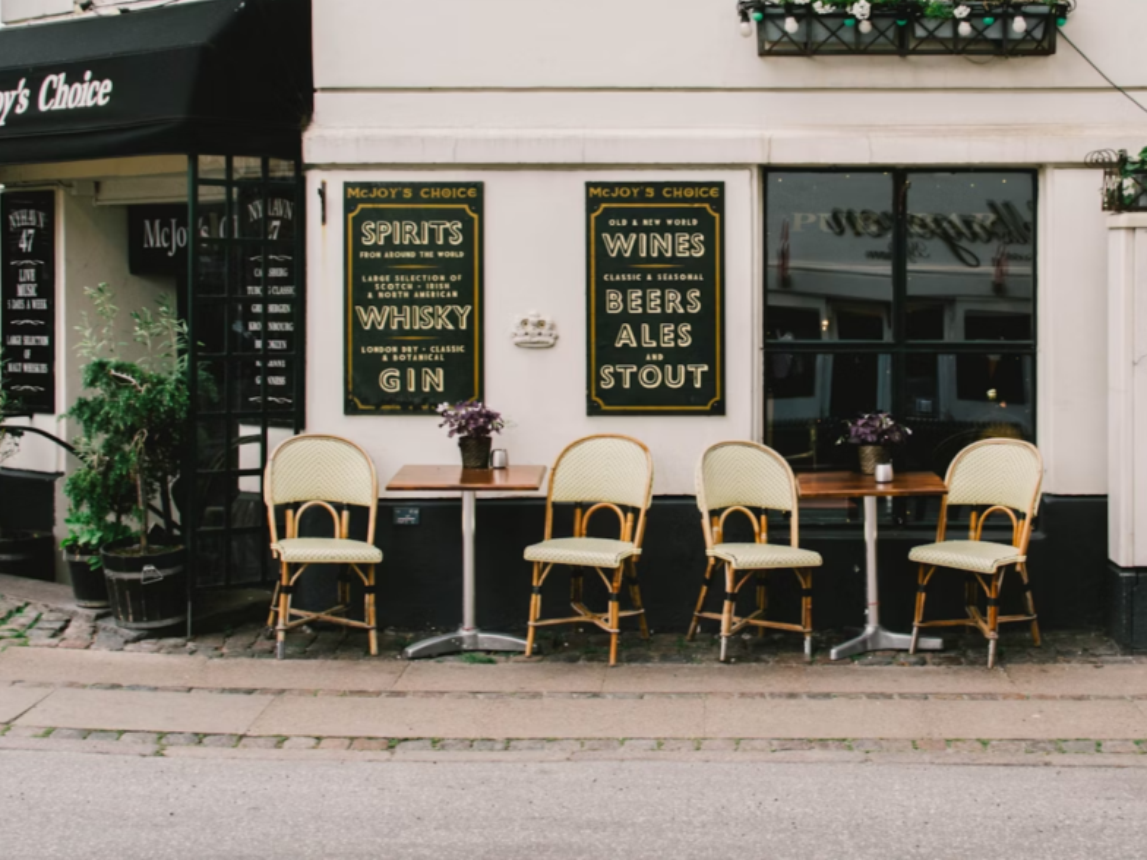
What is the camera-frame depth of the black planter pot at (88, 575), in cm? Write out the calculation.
Edge pixels: (80, 551), (94, 609)
Real size across the line of sight ≈ 35.5 cm
Size in the image = √((94 − 80)² + (609 − 551)²) = 60 px
Focal length ≈ 1280 px
Depth = focal length × real size ÷ size in the image = 1280 × 35.5 ÷ 60 = 757.3 cm
